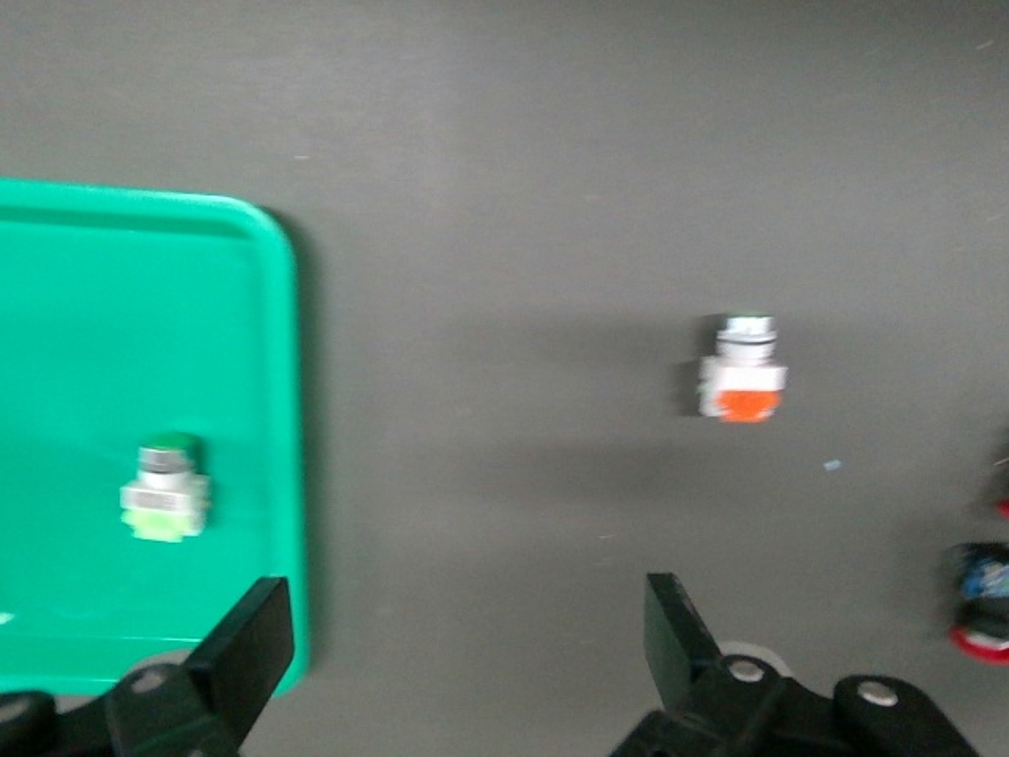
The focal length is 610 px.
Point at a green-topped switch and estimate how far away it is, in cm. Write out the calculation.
Pixel: (164, 494)
Endpoints: (165, 432), (165, 540)
Size in the image = 540 - 432 = 108 px
True size ≈ 6.6 cm
Depth = focal length × true size / size in the image = 610 × 6.6 / 108 = 37.3 cm
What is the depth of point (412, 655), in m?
0.443
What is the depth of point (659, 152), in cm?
34.8
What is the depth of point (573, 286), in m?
0.369
